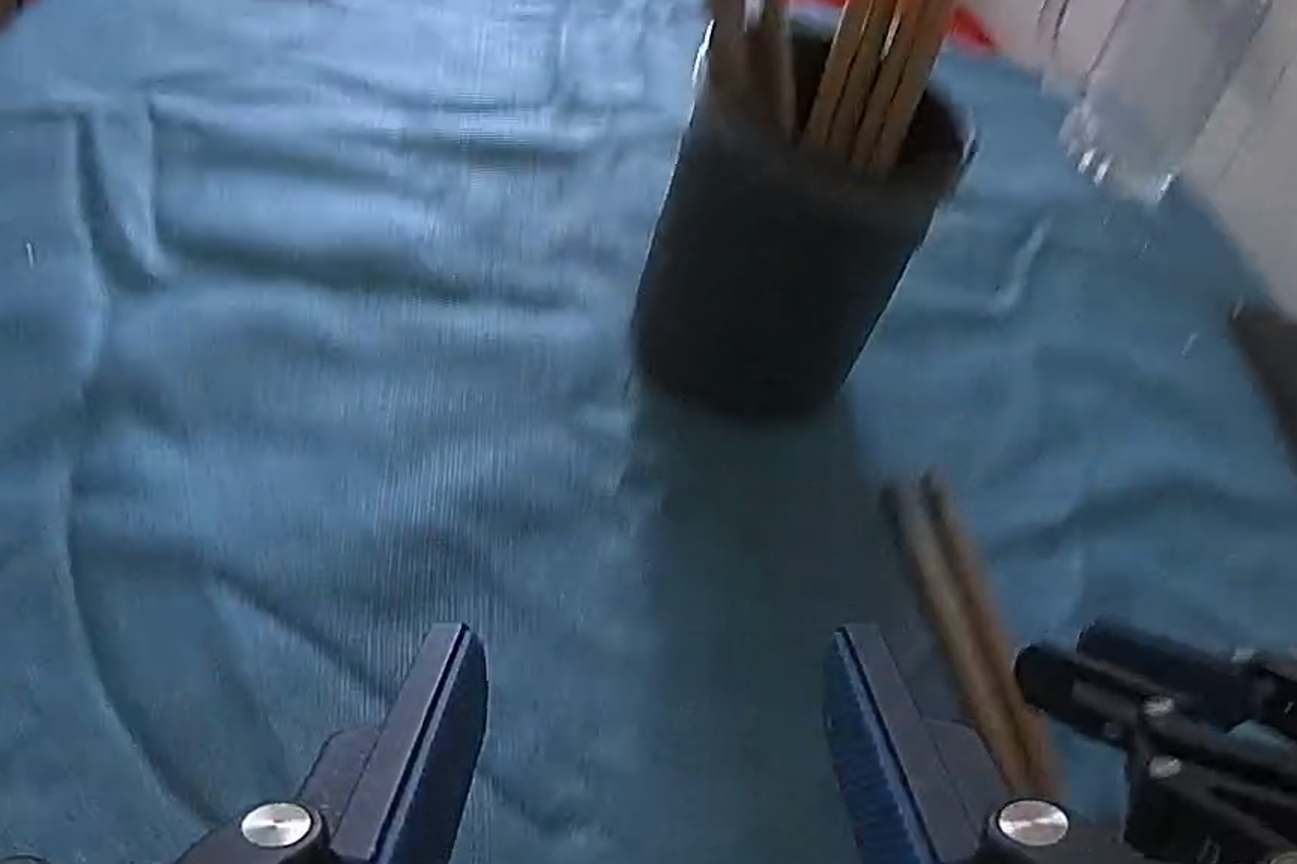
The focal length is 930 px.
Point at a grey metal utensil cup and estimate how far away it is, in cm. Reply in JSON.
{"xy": [776, 257], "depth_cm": 24.4}
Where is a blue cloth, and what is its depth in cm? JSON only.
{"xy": [215, 359], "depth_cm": 25.4}
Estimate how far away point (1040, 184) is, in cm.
46.2
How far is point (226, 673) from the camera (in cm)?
19.4
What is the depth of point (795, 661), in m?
0.24
